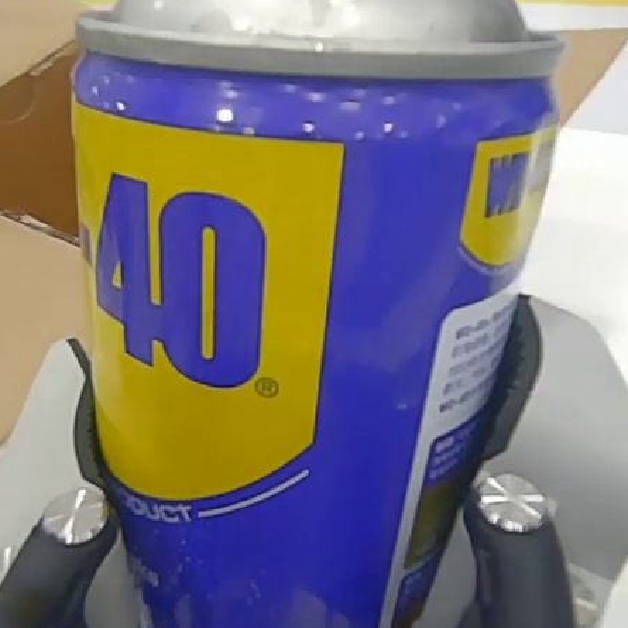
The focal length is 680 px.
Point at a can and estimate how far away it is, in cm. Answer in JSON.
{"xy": [318, 139], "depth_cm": 6.7}
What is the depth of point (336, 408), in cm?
8.3
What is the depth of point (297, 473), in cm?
8.7
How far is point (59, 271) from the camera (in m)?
0.326
